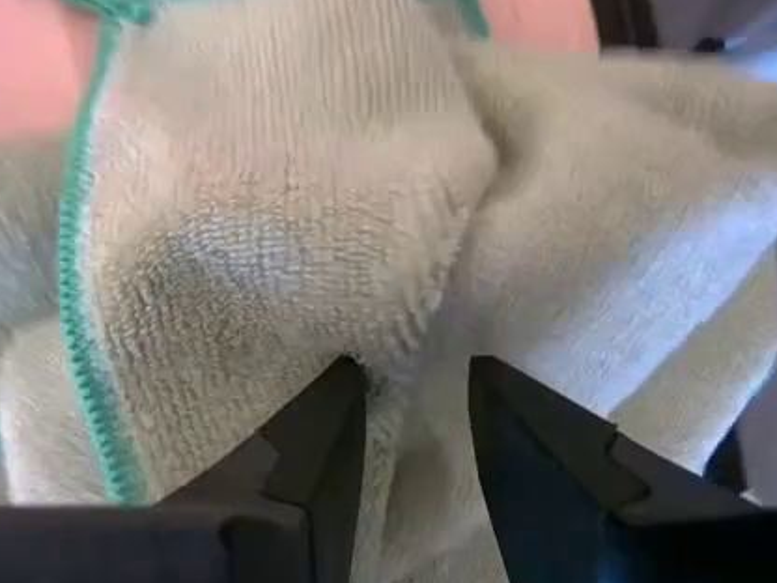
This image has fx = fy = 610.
> What planar nudge makes the fingers point straight at the green towel at (404, 337)? [centimetres] Number only. Positive means right and up.
[-0.3, +1.2]
